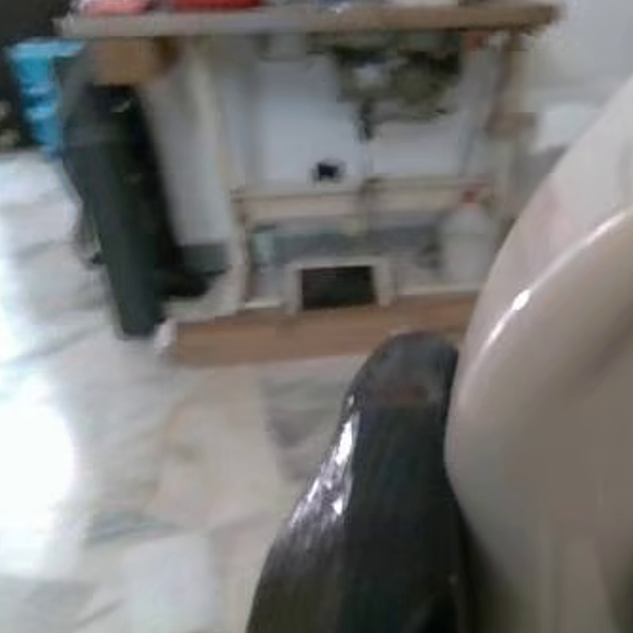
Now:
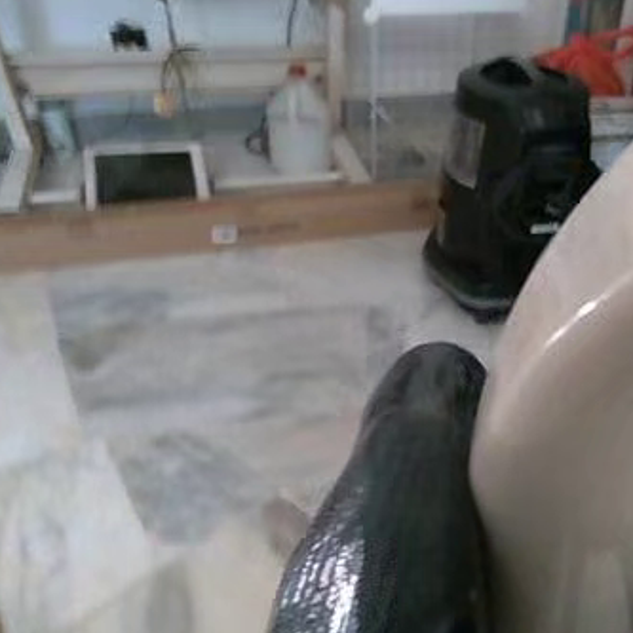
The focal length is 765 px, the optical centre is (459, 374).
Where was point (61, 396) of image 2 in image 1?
[271, 467]
